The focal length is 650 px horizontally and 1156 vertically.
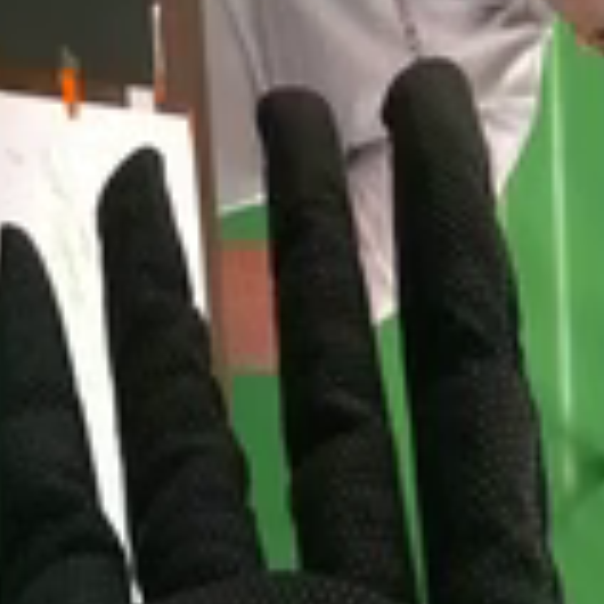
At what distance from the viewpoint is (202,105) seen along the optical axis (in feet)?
1.654

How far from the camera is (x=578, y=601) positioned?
139.4 centimetres

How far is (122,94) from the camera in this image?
0.351 metres

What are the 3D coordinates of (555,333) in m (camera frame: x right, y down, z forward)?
(0.541, 0.038, 1.392)

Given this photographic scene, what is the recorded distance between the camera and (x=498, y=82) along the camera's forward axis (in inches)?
27.64

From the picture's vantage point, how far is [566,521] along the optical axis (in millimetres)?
1396

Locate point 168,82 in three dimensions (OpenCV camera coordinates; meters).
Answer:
(-0.090, -0.082, 0.425)

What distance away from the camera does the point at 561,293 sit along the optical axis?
4.564 feet

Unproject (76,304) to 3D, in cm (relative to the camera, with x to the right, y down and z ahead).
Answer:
(-10.3, 0.1, 29.0)

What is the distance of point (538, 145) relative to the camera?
4.569 feet

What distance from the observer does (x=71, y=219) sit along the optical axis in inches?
11.36

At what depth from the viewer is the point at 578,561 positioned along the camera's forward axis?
139.3 cm
